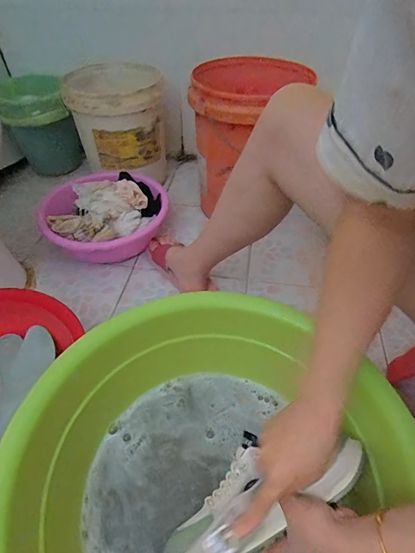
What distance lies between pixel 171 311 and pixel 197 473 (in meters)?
0.25

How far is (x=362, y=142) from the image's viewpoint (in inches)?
11.11

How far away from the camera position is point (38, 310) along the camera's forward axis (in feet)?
2.10

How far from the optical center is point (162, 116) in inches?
40.59

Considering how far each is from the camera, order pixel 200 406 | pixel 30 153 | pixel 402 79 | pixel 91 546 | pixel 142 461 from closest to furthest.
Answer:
pixel 402 79
pixel 91 546
pixel 142 461
pixel 200 406
pixel 30 153

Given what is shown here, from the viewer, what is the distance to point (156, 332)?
0.55m

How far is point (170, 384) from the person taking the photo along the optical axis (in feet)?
2.00

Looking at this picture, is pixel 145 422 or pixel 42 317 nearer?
pixel 145 422

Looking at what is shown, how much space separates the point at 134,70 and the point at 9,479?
959 mm

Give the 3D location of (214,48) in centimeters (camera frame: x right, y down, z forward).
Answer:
(2.3, -78.3, 117.4)

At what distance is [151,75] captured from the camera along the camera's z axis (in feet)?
3.19

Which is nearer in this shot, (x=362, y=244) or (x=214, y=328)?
(x=362, y=244)

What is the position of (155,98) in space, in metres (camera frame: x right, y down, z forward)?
(-0.147, -0.506, 0.974)

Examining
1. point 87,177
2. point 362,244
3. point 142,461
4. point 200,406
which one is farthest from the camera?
point 87,177

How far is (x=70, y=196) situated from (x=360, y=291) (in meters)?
0.83

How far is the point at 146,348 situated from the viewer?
553mm

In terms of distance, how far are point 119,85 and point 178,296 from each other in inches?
25.26

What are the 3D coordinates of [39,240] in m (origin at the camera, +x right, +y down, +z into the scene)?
(-0.486, -0.105, 0.990)

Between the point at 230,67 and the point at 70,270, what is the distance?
26.04 inches

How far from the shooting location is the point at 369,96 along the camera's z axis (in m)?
0.25

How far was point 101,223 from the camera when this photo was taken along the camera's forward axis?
82.6 cm

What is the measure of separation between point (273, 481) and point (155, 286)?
22.14 inches

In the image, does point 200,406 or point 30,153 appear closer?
point 200,406
